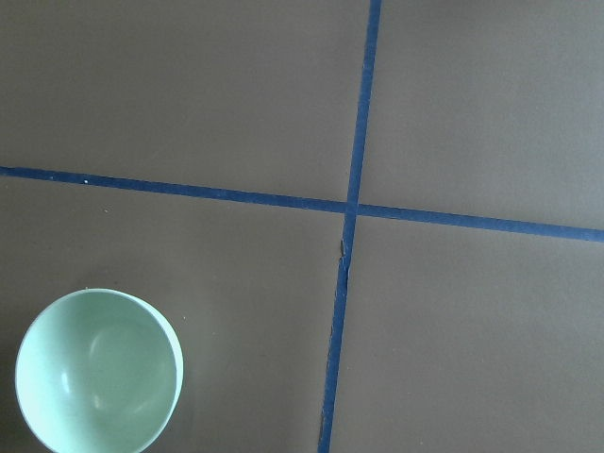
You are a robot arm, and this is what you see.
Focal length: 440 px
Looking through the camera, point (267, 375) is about 0.387 m away.
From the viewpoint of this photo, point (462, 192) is 0.385 m away.
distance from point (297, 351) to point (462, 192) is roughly 0.202 m
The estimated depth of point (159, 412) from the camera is 0.369 m.
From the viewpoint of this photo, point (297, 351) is 0.387 m away.
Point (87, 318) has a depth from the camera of 0.375 m.
